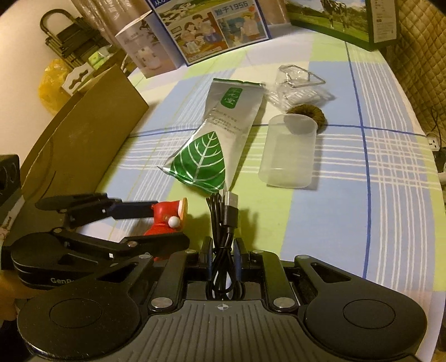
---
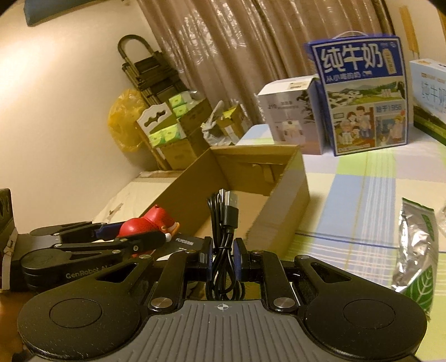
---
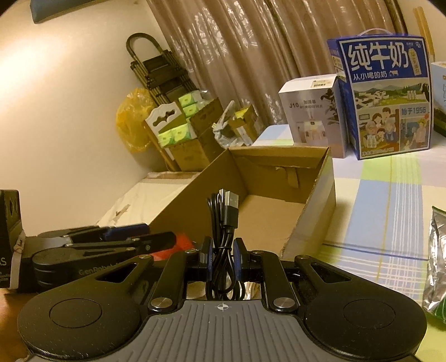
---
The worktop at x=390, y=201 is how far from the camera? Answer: 11.7 inches
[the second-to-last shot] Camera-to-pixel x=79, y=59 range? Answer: 43.8 inches
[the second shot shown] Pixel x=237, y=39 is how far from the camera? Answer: 49.5 inches
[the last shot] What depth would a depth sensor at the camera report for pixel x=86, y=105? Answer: 48.4 inches
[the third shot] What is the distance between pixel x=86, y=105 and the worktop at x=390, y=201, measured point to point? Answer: 70.3 inches
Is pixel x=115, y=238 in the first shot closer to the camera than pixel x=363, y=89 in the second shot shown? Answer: Yes
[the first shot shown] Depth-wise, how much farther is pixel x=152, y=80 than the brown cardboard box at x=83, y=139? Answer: 8.5 inches
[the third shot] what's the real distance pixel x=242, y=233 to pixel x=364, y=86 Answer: 15.5 inches
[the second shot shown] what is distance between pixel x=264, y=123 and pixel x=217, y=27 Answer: 36.2 inches
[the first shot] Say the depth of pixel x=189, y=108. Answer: 13.6 inches
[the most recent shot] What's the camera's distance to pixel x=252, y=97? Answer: 63.3 inches
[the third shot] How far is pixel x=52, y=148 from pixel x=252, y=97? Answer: 64.7 inches
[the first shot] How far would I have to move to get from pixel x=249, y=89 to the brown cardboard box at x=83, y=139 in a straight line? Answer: 11.3 inches
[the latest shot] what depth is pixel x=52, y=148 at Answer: 43.4 inches
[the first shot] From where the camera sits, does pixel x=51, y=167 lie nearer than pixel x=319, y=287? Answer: No
